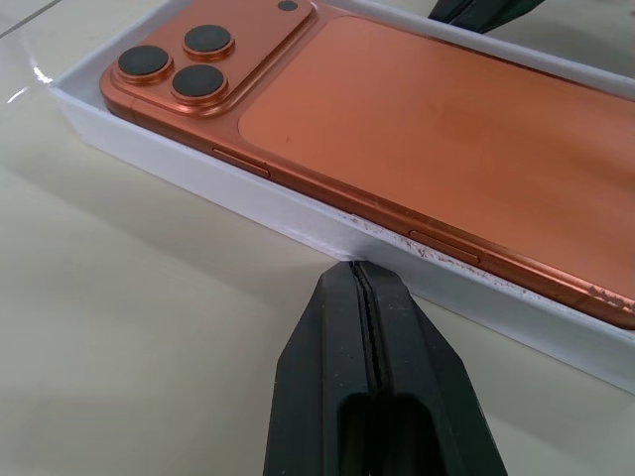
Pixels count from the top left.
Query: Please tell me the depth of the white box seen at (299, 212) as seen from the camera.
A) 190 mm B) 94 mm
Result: B
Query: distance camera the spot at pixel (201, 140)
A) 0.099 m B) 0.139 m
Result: A
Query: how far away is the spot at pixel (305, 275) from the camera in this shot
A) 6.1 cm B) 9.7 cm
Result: B
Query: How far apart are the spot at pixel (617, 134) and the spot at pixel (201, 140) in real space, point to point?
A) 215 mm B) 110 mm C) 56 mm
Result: B
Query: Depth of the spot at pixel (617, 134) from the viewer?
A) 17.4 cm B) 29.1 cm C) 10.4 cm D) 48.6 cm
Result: C
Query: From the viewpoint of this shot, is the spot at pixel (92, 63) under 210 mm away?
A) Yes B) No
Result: A
